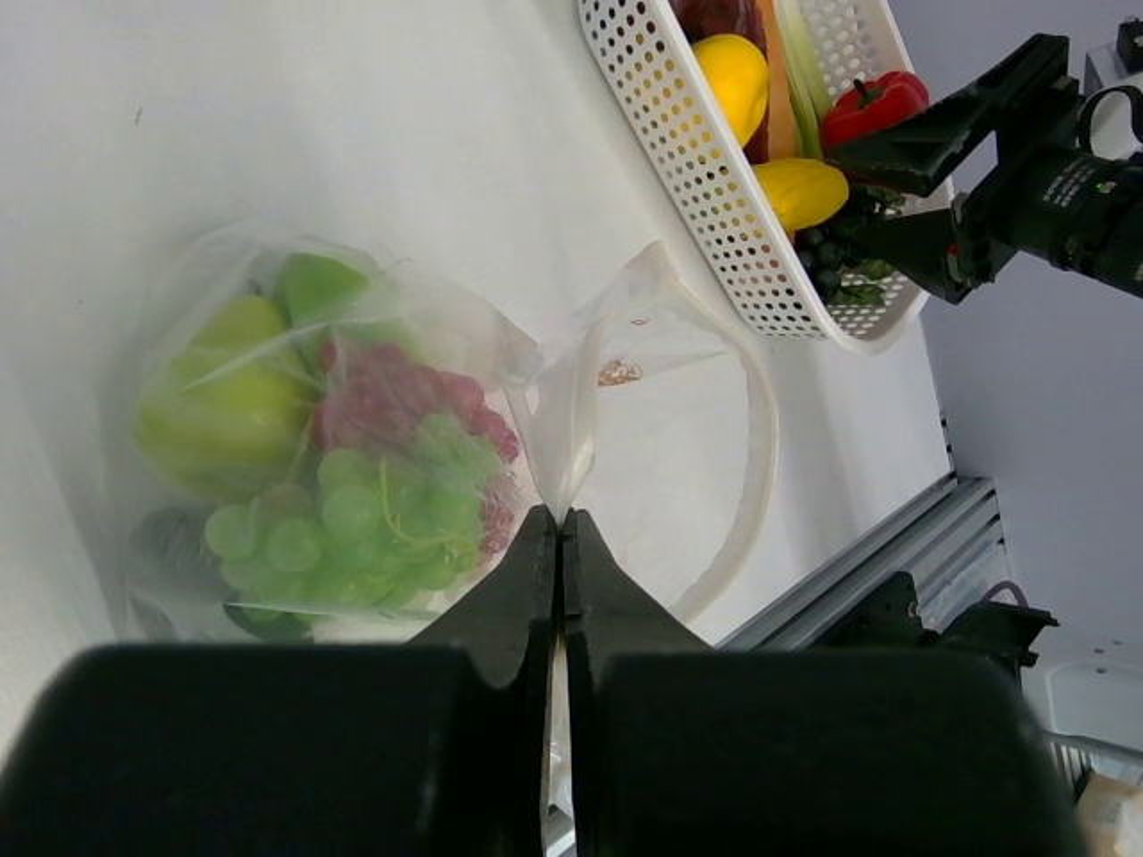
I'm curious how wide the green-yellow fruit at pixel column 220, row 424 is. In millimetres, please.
Roughly 71 mm
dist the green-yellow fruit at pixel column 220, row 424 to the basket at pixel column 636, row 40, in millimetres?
Roughly 326 mm
